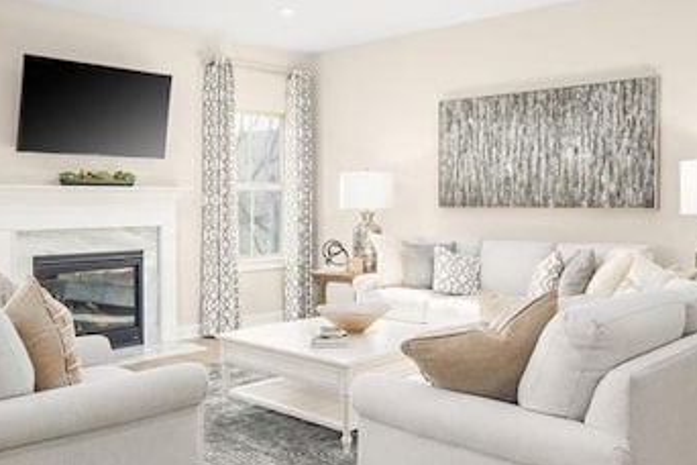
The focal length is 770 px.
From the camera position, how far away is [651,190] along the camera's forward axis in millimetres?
5330

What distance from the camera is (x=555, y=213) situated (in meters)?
5.89

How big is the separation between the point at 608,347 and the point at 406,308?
12.1ft

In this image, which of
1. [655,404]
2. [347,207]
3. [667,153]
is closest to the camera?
[655,404]

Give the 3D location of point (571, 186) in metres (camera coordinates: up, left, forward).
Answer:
(0.32, -1.62, 5.71)

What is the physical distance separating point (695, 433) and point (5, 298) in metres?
2.58

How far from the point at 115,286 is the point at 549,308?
4.55 meters

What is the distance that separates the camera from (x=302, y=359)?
149 inches

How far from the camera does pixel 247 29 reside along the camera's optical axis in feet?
21.6

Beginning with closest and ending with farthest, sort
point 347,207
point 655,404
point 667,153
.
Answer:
point 655,404, point 667,153, point 347,207

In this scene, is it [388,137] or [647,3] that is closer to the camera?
[647,3]

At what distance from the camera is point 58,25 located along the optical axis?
576 cm

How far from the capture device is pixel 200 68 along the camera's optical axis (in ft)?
22.0

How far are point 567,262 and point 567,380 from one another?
3299 millimetres

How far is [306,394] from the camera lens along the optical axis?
13.6 feet

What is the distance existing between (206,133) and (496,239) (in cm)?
261

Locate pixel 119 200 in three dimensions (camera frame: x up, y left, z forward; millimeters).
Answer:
(244, 1814, 6049)

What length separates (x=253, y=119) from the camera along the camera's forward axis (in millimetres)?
7377

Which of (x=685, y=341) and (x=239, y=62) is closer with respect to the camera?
(x=685, y=341)

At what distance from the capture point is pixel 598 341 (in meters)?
2.03

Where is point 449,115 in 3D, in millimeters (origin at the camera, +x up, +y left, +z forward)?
(956, -828, 6503)

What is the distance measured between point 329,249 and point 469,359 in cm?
515
